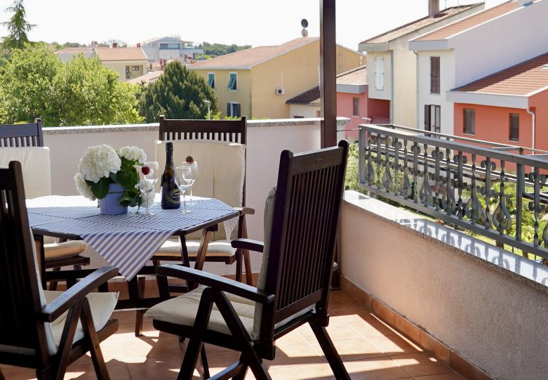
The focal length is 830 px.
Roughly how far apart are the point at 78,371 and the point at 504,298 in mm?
1936

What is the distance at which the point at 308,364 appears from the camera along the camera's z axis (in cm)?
386

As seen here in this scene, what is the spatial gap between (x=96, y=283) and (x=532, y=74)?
68.5 ft

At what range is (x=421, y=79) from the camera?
2399 centimetres

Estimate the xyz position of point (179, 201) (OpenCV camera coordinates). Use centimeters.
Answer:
(-43, 5, 376)

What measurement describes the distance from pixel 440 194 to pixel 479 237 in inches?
22.1

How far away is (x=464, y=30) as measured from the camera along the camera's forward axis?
73.2 ft

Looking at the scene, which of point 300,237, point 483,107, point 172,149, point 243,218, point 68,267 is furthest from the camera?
point 483,107

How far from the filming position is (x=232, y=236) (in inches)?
203

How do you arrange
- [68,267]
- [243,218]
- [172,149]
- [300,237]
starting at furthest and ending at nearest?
[68,267] → [243,218] → [172,149] → [300,237]

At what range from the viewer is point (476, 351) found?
3.57 m

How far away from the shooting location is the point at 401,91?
24944 mm

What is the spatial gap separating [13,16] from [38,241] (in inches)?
1320

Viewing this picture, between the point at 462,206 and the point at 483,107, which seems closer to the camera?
the point at 462,206

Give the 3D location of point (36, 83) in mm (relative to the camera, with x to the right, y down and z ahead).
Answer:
(-8786, -3944, 30662)

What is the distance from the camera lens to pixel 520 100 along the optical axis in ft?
67.9

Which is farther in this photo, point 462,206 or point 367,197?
point 367,197

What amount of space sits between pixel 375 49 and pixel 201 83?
547cm

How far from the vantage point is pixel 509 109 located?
2154 centimetres

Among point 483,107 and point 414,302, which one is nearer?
point 414,302

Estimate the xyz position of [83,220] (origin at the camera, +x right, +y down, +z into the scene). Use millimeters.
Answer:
(-795, 128, 3472)

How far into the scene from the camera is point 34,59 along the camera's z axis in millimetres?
30932

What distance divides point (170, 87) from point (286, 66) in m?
4.21
